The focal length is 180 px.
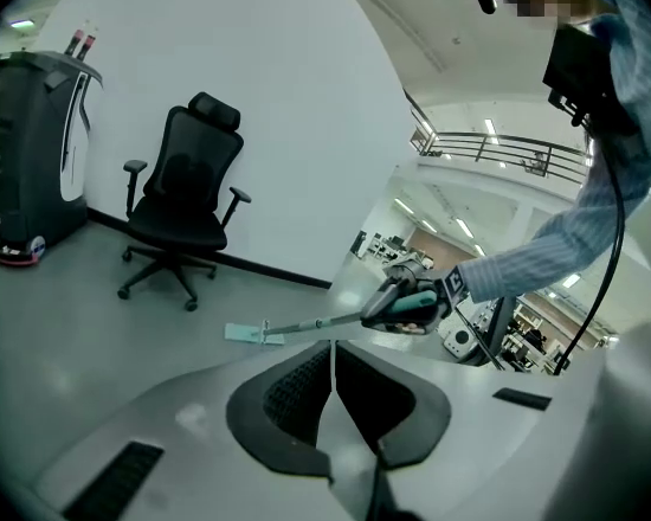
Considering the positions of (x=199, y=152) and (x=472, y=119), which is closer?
(x=199, y=152)

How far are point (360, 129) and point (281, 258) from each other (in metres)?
1.363

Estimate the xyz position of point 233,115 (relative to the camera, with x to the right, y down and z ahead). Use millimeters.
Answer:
(-608, -943, 901)

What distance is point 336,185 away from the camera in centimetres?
150.3

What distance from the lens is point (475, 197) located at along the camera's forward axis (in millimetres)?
2698

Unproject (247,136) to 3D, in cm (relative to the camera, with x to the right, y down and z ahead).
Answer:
(-55.3, -86.9, 105.5)

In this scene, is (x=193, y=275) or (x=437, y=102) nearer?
(x=193, y=275)

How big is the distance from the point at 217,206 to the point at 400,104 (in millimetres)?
1847

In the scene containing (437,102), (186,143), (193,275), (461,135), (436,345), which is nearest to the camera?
(186,143)

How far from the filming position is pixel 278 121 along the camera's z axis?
3.527 feet

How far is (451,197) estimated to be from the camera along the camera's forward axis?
3.583m

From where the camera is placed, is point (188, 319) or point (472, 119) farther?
point (472, 119)

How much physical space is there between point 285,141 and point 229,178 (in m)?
0.500

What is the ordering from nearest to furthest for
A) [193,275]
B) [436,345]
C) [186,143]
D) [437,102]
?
[186,143] → [193,275] → [436,345] → [437,102]

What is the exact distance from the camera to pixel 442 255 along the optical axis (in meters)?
5.184

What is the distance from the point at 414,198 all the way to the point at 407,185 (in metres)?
0.648

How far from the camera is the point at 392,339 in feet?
5.867

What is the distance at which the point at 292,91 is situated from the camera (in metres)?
0.987

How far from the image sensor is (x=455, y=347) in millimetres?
1947

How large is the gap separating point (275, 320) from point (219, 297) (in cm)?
41.5

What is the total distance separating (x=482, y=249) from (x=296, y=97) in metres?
6.112

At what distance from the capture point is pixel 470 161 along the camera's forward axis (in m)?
2.312

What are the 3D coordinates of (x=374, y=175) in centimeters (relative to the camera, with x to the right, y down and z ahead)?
(47.3, -82.0, 159.1)
